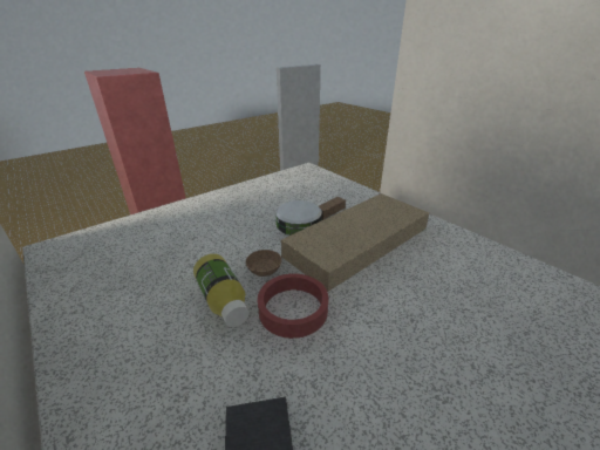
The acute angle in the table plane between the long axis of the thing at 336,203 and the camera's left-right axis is 44°.
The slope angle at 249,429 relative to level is 0°.
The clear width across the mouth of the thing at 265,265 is 5.3 cm.
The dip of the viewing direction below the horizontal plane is 31°.
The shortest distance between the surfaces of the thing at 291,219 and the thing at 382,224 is 1.4 cm.
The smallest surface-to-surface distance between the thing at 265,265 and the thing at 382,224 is 1.0 cm.
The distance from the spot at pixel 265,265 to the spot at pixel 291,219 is 10.0 cm.
